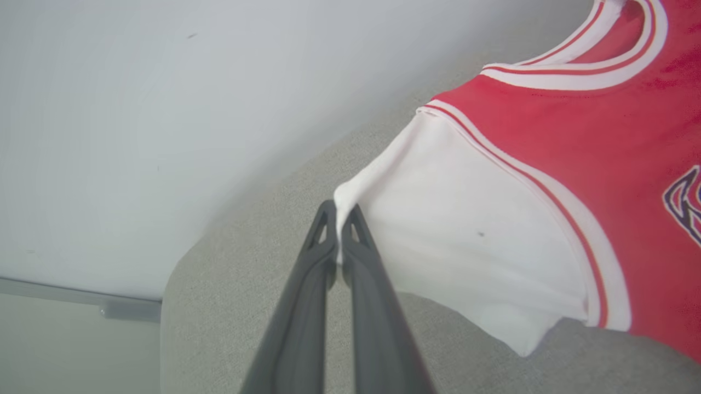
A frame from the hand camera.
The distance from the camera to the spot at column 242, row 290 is 12.4 inches.
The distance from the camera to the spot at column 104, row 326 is 22.5 inches.
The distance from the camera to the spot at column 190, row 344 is 12.3 inches.
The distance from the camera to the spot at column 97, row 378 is 20.5 inches.
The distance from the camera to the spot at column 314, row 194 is 13.7 inches.
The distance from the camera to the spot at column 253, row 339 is 10.9 inches.
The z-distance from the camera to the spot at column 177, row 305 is 14.0 inches.
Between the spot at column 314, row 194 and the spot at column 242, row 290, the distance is 5.7 inches.
